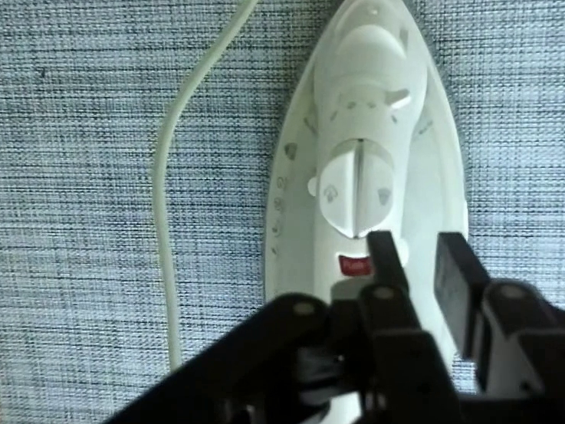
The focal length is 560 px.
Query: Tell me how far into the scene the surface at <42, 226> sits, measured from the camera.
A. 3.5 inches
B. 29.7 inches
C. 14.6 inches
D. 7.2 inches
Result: C. 14.6 inches
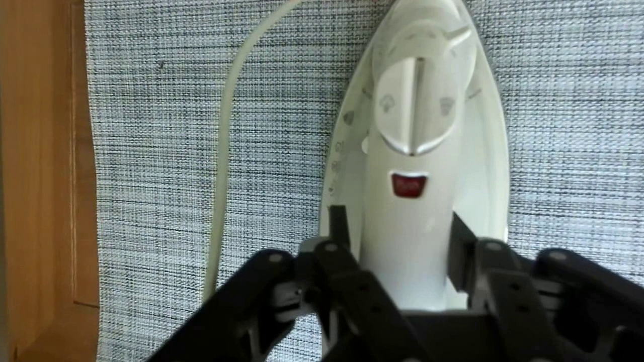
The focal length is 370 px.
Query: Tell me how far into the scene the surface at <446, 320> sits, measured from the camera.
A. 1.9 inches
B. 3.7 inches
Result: B. 3.7 inches
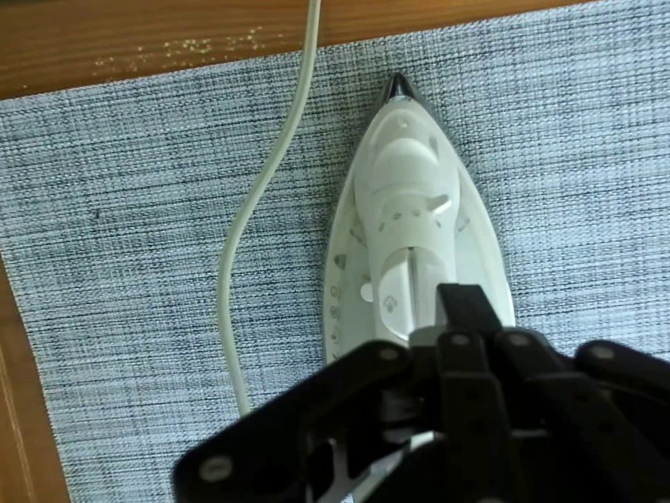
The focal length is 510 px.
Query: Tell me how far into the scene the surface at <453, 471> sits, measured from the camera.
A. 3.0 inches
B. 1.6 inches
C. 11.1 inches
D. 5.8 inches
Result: A. 3.0 inches
